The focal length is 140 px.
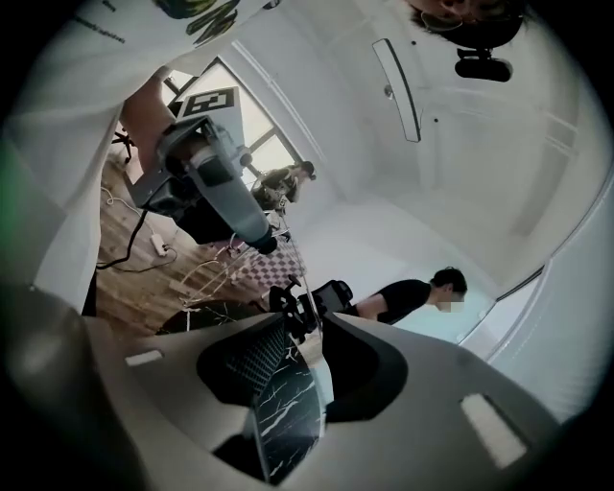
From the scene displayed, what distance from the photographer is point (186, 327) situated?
0.24 metres

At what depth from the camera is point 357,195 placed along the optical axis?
3289 millimetres

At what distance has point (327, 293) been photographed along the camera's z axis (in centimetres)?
162.0

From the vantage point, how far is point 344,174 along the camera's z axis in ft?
9.71

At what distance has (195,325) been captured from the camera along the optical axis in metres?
0.26
